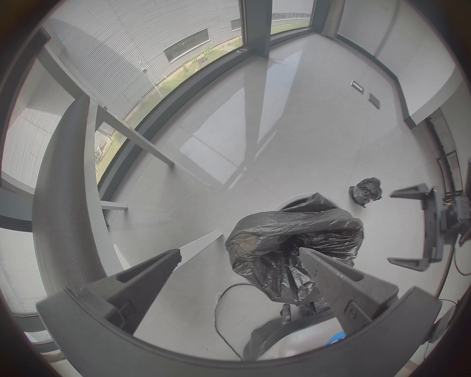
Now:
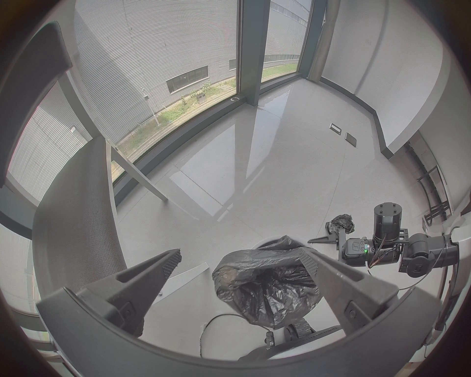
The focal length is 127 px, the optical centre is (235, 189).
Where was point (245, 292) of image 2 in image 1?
[267, 263]
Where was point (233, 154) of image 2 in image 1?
[244, 109]
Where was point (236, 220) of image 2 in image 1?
[252, 180]
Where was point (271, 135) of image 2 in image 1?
[286, 88]
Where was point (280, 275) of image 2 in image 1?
[306, 242]
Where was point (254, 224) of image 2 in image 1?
[272, 185]
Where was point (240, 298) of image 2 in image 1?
[261, 271]
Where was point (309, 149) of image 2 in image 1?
[330, 105]
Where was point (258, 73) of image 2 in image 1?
[266, 23]
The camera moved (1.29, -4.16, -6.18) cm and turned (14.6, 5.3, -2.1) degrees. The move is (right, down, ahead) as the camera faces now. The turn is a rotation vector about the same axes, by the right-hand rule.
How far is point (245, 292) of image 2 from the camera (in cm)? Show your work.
Same point in image 1: (267, 263)
Lens distortion: too large to triangulate
Depth by eye: about 24.1 cm
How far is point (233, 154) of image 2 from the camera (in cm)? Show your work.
Same point in image 1: (244, 109)
Lens distortion: too large to triangulate
Depth by eye: about 69.1 cm
